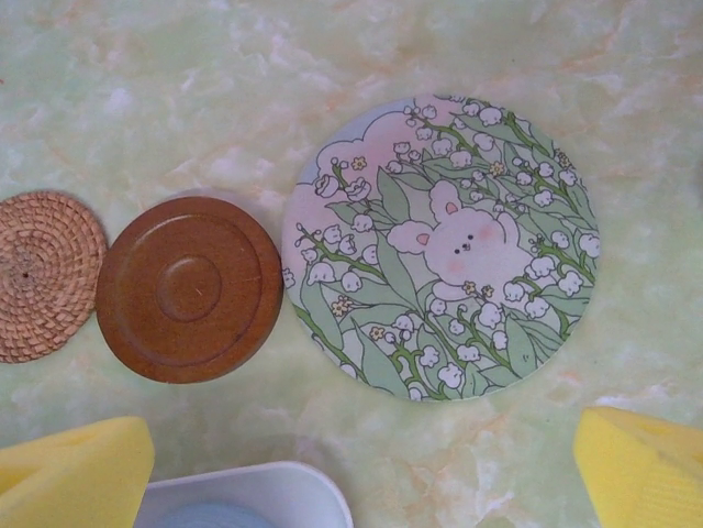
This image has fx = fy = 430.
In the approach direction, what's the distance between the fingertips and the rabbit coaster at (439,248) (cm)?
15.6cm more.
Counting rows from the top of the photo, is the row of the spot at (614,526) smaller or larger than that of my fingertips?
The row number is larger for the spot at (614,526).
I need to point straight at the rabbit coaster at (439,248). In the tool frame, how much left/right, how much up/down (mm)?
It's 47mm right and 21mm down.
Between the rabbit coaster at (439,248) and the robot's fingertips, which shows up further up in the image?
In the image, the rabbit coaster at (439,248) appears further up.
